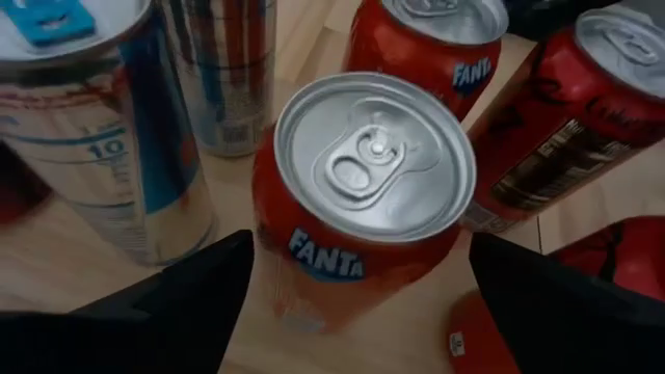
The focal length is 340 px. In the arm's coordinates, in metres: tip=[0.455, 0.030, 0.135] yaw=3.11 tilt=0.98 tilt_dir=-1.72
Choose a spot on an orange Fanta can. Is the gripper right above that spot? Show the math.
Orange Fanta can: pixel (364, 197)
Spot straight below the gripper: (366, 248)
Offset right in the image: about -0.010 m
Offset up in the image: about -0.003 m
Image right, in the arm's axes = (cos(yaw), sin(yaw)) = (cos(3.11), sin(3.11)) = (-1.000, 0.032)
Image up, in the arm's axes = (-sin(yaw), cos(yaw)) = (-0.032, -1.000)
Move = offset right * image right + offset up * image up = -0.010 * (-1.000, 0.032) + (-0.003) * (-0.032, -1.000) = (0.010, 0.003) m
New position = tip + move = (0.455, 0.030) + (0.010, 0.003) = (0.465, 0.033) m
Distance to move = sqrt(0.010^2 + 0.003^2) = 0.010 m
Lined up (within 0.02 m)? 0.010 < 0.02, so yes
